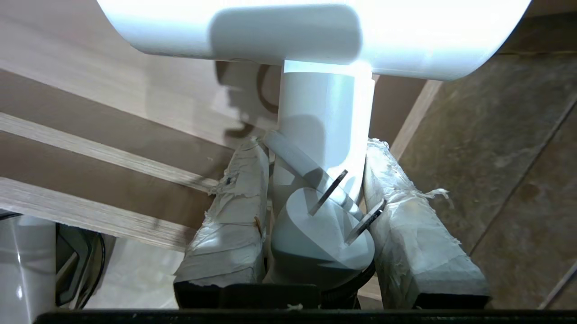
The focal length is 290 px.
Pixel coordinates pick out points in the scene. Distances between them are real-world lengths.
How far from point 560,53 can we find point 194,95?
0.39 metres

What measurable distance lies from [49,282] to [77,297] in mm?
86

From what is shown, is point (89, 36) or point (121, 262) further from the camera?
point (121, 262)

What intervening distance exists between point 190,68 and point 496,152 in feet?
1.20

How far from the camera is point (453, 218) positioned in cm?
33.1

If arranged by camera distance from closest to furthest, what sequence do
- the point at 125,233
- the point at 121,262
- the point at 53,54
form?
the point at 125,233 < the point at 53,54 < the point at 121,262

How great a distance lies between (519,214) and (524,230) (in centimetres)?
1.5

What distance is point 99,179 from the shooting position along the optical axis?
276 millimetres

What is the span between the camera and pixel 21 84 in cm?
33.3

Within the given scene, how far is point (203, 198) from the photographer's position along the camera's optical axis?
1.045 feet

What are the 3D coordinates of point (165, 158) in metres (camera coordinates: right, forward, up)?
(-0.145, 0.335, 0.008)

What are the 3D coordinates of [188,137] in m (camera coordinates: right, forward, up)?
(-0.135, 0.386, 0.037)

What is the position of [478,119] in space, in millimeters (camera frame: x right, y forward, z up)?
(224, 337, 55)

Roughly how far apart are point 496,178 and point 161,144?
1.241 feet

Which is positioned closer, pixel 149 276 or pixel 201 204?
pixel 201 204

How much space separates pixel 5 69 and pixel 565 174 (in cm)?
58.8

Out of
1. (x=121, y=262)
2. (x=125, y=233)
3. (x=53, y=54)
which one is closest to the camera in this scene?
(x=125, y=233)

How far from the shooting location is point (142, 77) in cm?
35.7

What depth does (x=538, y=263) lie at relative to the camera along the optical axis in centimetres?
24.3

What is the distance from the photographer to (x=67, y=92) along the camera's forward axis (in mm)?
354

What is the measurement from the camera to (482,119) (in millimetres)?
331

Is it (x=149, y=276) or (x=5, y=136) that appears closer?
(x=5, y=136)

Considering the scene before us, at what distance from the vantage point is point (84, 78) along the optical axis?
1.144 feet
